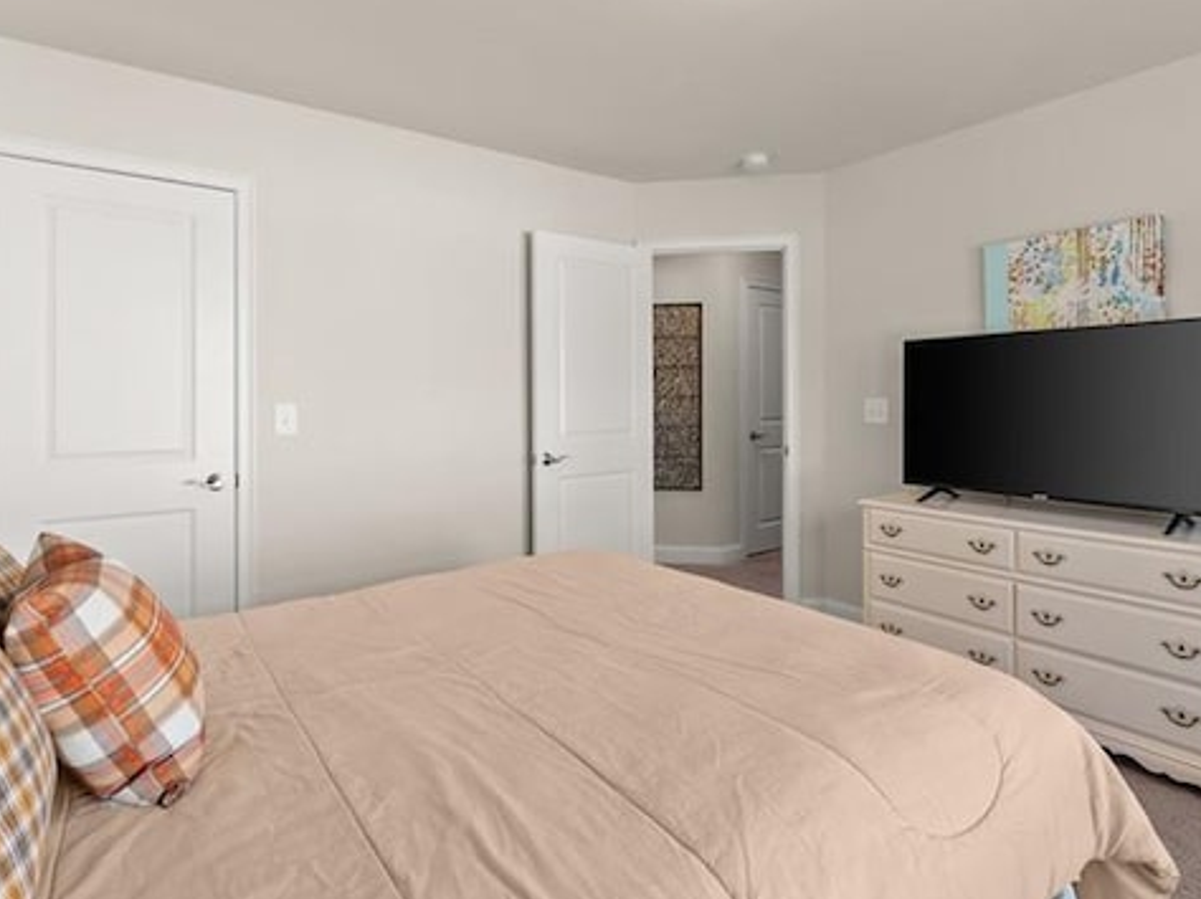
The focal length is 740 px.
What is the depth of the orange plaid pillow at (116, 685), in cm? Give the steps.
Edges: (42, 534), (173, 800)
Real size ≈ 41.0 cm
Size in the image = √((173 - 42)² + (800 - 534)²) = 297 px
Depth = focal length · real size / size in the image = 740 · 41.0 / 297 = 102.2 cm
